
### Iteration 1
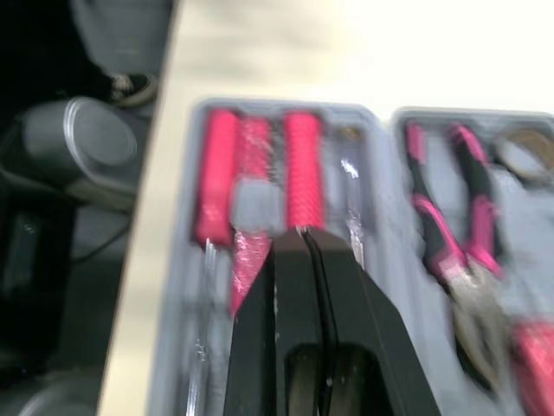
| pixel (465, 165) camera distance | 215 millimeters. |

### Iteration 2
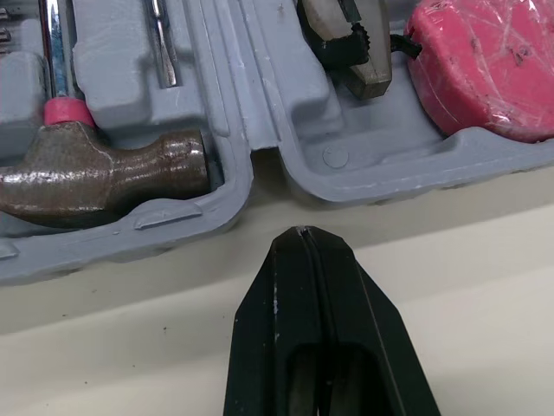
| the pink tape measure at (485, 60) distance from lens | 103 millimeters. |
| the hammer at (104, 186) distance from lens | 87 millimeters. |
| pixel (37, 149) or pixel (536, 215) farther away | Pixel (536, 215). |

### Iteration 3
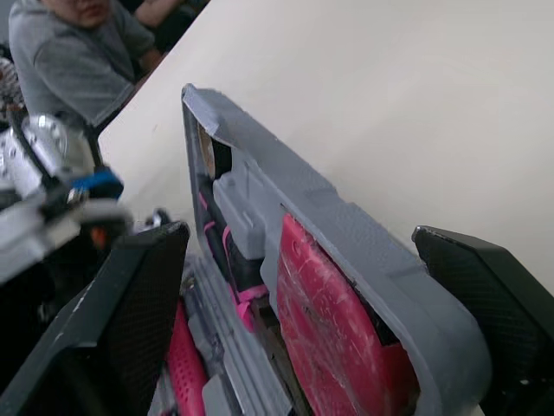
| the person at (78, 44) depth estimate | 918 millimeters. |
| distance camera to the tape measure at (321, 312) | 83 millimeters. |
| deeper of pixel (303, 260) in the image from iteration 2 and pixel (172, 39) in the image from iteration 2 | Pixel (172, 39) in the image from iteration 2. |
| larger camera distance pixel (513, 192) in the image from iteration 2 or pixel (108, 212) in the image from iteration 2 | Pixel (513, 192) in the image from iteration 2. |
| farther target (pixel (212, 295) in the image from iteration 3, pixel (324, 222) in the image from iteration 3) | Pixel (212, 295) in the image from iteration 3. |
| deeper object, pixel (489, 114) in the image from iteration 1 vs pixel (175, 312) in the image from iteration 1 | Pixel (489, 114) in the image from iteration 1. |
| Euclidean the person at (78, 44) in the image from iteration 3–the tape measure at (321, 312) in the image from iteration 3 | 1116 millimeters. |
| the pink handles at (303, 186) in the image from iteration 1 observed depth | 204 millimeters. |
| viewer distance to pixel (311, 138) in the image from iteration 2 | 108 millimeters. |
